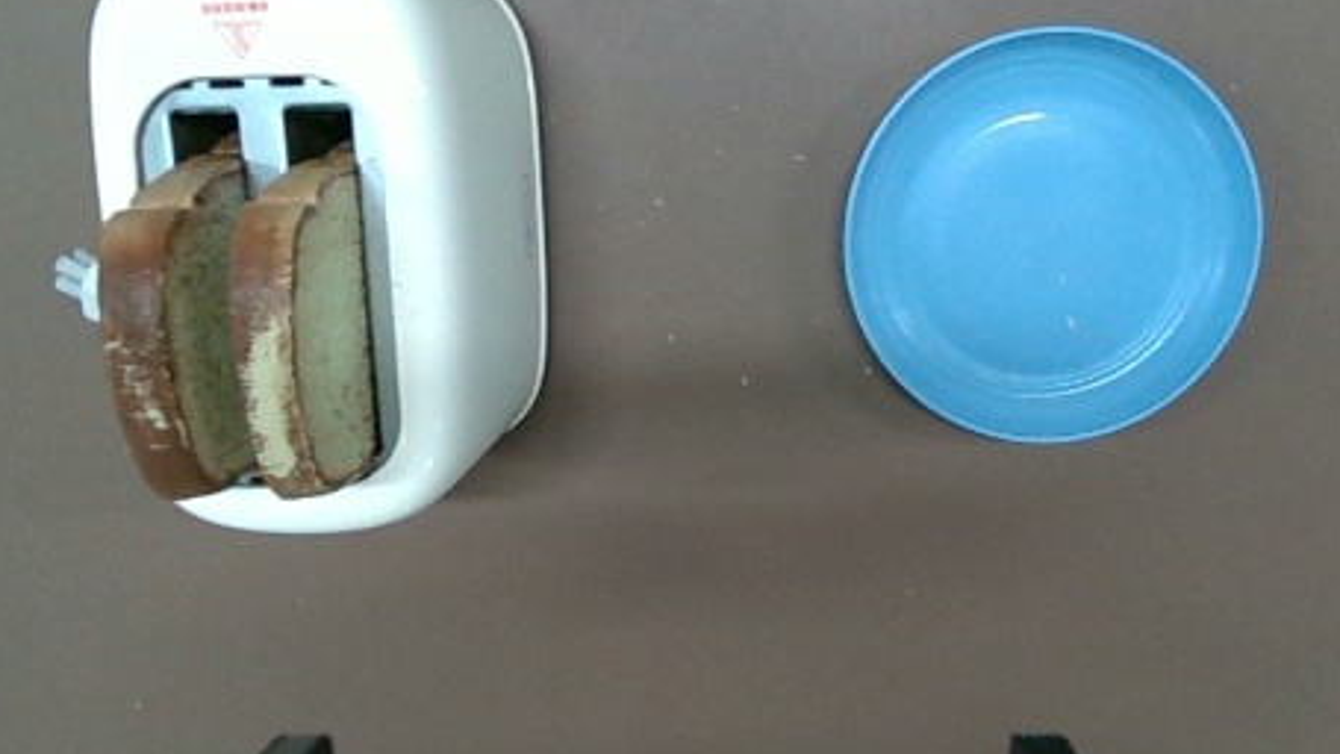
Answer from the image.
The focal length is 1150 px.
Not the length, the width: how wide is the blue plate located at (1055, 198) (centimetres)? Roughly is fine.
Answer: 20 cm
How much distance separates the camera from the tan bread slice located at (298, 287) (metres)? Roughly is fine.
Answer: It's 0.35 m away.
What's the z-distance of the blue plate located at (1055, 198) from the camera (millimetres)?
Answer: Looks like 556 mm.
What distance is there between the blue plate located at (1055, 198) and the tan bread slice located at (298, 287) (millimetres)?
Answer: I get 357 mm.
